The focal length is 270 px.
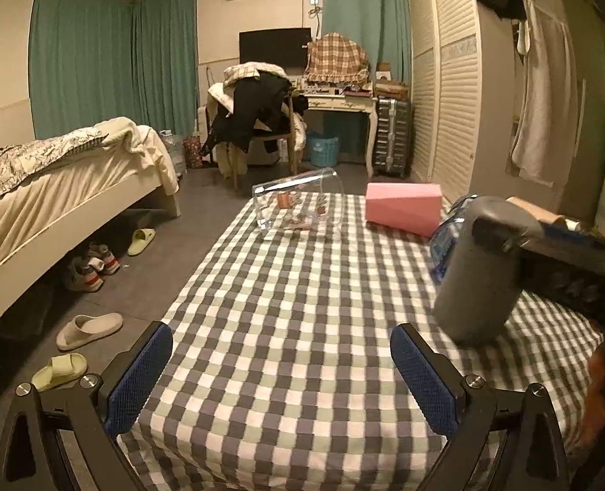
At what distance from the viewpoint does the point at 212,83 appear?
8.129 ft

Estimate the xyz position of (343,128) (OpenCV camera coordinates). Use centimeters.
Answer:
(40.7, -112.9, 241.4)

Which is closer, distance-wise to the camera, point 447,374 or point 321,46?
point 447,374

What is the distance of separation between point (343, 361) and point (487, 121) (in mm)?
1314

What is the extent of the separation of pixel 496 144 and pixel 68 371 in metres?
1.960

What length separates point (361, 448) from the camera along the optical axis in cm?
11.1

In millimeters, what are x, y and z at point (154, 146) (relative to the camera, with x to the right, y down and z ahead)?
(-777, -536, 1203)

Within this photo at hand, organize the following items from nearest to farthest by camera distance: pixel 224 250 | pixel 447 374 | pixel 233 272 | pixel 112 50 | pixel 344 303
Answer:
pixel 447 374 → pixel 344 303 → pixel 233 272 → pixel 224 250 → pixel 112 50

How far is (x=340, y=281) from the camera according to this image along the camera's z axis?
0.798 feet

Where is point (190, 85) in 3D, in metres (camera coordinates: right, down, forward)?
(-1.260, -1.884, 2.524)

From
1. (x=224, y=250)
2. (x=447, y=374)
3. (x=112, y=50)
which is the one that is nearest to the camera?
(x=447, y=374)

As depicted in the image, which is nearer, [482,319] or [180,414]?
[180,414]

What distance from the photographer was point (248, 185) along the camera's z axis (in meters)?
2.020

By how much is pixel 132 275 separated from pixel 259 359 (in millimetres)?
1128

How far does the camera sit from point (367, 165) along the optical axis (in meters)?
2.264

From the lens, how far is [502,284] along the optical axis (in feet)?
0.471

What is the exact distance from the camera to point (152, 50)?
7.591ft

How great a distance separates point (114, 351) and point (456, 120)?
1.998 m

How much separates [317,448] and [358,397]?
0.042m

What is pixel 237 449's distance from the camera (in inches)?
4.33

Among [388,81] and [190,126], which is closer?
[388,81]

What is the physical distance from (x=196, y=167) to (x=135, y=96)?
5.059 ft

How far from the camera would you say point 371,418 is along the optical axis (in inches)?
5.00
